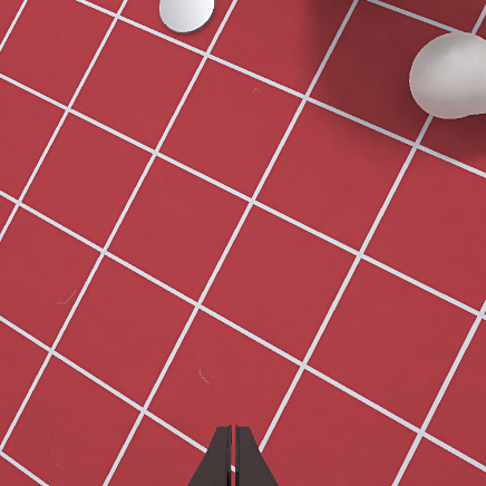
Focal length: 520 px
If you compare the coin and the bulb, the one nearest the gripper jaws is the bulb.
Counting only the direction the gripper points, the surface at (261,395) is ahead of the jaw tips by 57 millimetres.
In the wrist camera image, the vertical offset of the surface at (235,252) from the gripper's pointing line is 41 millimetres up.
Relative to where the gripper currently aims, the surface at (421,319) lies 70 millimetres right and 19 millimetres up.
The fingertips would draw level with the surface at (235,252) after a forward move of 69 millimetres.
Compared with the jaws, the surface at (261,395) is off to the right.
